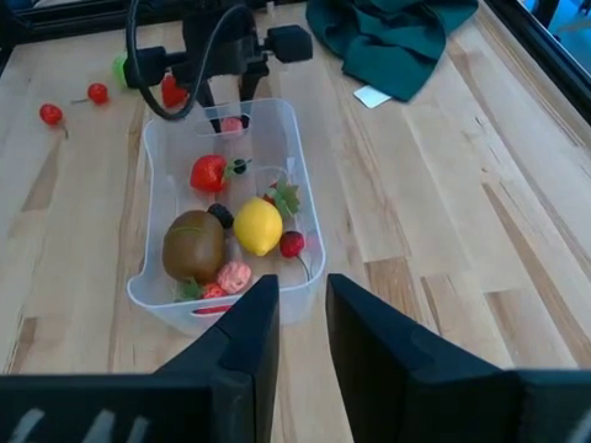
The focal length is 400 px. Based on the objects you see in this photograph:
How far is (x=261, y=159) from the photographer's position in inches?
17.50

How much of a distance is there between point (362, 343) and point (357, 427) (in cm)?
1.9

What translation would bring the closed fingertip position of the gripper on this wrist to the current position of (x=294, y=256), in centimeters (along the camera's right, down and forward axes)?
(-0.4, 1.3, 25.5)

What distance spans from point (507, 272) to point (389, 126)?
20.7 cm

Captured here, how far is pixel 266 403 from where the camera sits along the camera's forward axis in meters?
0.072

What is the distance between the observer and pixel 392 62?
1.753 ft

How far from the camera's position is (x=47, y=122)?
1.569ft

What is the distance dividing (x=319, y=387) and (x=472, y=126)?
34.0 centimetres

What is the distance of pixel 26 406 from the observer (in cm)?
3.3

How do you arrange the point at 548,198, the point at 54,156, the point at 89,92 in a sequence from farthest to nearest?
1. the point at 89,92
2. the point at 54,156
3. the point at 548,198

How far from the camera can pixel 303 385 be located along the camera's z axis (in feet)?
1.007

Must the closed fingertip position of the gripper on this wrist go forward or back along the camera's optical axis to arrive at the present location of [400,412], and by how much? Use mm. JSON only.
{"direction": "back", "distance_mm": 48}

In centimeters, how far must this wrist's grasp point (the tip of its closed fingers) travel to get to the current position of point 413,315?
25.5

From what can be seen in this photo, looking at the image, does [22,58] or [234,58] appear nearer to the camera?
[234,58]

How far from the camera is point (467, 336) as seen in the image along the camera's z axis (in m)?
0.328

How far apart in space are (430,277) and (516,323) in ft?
0.242

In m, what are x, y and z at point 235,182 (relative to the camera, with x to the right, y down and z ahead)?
(-0.065, -0.042, 0.425)

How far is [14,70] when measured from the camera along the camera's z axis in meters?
0.569

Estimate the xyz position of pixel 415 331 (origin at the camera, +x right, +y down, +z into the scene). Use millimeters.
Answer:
(21, 20, 73)

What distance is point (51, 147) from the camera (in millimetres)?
467

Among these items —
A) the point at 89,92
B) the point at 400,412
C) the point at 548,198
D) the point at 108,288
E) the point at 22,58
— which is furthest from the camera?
the point at 22,58

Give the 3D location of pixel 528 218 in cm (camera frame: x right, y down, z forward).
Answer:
(22.1, -0.3, 39.3)

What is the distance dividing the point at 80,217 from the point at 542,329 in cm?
44.0

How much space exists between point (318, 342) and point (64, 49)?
595 mm

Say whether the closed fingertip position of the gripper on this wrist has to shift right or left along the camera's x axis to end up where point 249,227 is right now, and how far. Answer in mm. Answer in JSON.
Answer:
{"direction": "left", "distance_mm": 43}

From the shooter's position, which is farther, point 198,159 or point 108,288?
point 198,159

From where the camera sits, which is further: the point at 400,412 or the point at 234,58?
the point at 234,58
